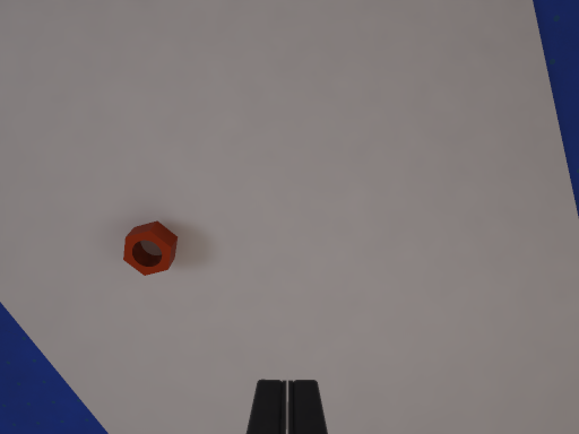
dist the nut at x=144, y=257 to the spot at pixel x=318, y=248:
4.0 inches
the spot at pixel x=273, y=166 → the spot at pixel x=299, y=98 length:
1.5 inches
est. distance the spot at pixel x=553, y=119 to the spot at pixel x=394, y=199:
3.4 inches
